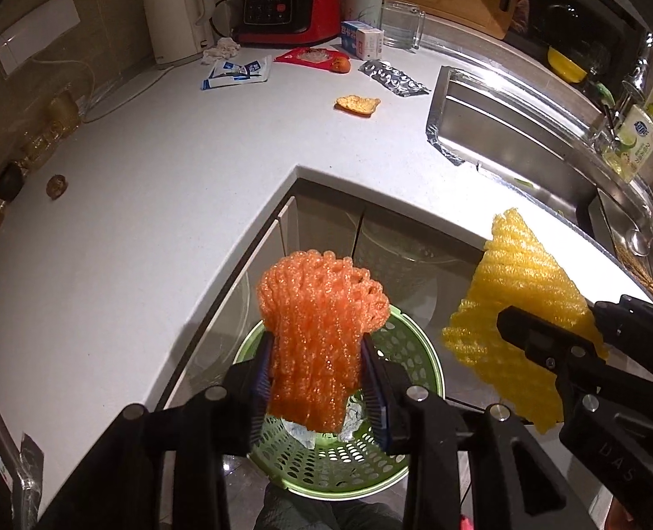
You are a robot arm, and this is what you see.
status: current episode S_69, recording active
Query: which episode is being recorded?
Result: S_69
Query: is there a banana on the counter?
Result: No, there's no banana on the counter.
Query: How distant is the spot at (191, 105) from the green basket at (415, 342)?
Result: 463 mm
Query: How much distance separates the camera from the spot at (191, 105)?
Result: 327 mm
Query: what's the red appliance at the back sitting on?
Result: the white countertop
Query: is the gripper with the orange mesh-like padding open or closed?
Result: closed on the orange padding
Query: Which object, the green basket at (415, 342) or the spot at (320, 54), has more distance to the camera?
Result: The spot at (320, 54)
